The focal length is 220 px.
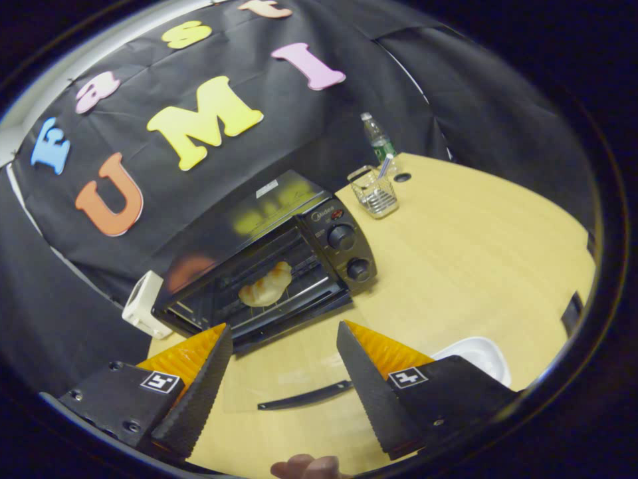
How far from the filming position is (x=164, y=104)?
0.454 m

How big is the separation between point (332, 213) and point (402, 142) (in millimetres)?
768

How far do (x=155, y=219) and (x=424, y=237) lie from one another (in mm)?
814

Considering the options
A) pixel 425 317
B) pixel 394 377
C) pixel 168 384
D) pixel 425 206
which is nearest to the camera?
pixel 168 384

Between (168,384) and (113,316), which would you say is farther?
(113,316)

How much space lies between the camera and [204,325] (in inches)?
11.41

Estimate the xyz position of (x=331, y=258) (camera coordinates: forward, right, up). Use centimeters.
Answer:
(28.6, 1.7, -2.9)

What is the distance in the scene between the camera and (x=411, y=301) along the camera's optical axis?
29.6cm

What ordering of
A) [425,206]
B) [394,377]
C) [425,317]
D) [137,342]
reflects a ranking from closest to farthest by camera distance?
[394,377] → [425,317] → [425,206] → [137,342]

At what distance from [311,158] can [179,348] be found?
2.437 feet

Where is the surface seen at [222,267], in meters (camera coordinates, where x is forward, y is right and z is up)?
(0.249, -0.121, -0.041)

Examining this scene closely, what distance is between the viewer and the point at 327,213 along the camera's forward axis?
0.259m

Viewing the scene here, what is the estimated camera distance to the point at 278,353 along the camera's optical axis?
1.021 feet

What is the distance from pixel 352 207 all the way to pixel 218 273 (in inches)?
17.10

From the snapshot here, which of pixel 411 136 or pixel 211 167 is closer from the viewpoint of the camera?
pixel 211 167

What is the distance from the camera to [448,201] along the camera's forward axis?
0.417 m

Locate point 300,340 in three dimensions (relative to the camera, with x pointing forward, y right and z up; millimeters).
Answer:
(320, -24, -191)

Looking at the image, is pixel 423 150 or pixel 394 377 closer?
pixel 394 377

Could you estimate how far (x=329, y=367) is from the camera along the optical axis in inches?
10.21

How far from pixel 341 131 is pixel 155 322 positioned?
0.951 meters

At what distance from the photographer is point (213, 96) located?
51.8cm

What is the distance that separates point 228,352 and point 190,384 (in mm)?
62

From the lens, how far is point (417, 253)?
36.4 centimetres
